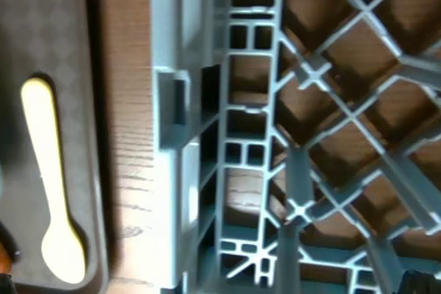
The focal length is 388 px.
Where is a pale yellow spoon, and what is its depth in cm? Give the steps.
Position in the image: (42, 156)
Opposite edges: (29, 79), (69, 282)
Apparent span = √((69 − 29)² + (282 − 79)²) = 207 px
Actual span ≈ 15.5 cm
Depth = focal length × actual span / apparent span = 388 × 15.5 / 207 = 29.1 cm
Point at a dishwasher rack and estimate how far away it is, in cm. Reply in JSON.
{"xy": [192, 190], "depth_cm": 18.2}
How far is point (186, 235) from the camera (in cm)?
17.8
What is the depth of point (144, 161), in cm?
26.4
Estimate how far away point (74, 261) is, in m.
0.292
